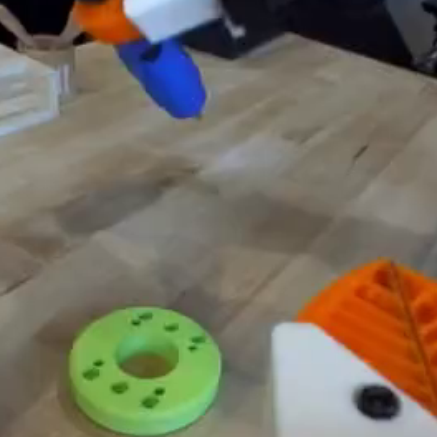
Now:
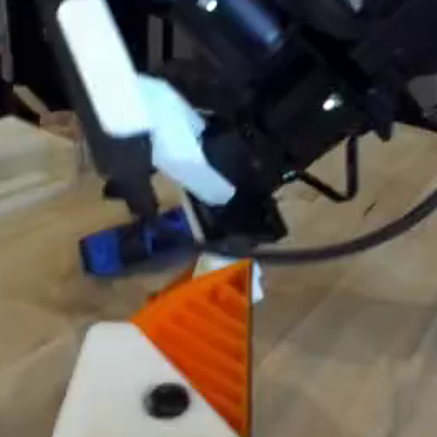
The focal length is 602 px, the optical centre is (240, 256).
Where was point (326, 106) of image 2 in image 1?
moved
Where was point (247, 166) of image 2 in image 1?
moved
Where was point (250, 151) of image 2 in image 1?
moved
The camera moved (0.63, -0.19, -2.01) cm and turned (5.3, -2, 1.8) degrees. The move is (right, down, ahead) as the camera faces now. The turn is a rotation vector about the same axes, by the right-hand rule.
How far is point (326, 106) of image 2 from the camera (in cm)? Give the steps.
Same point in image 1: it moved, so can't triangulate
Estimated depth ~ 36.0 cm
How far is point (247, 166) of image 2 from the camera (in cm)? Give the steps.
Same point in image 1: it moved, so can't triangulate
Estimated depth ~ 38.6 cm
